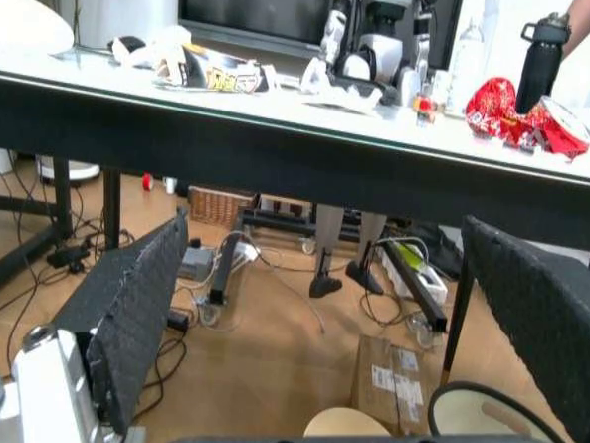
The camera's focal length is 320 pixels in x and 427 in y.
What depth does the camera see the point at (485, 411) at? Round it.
~2ft
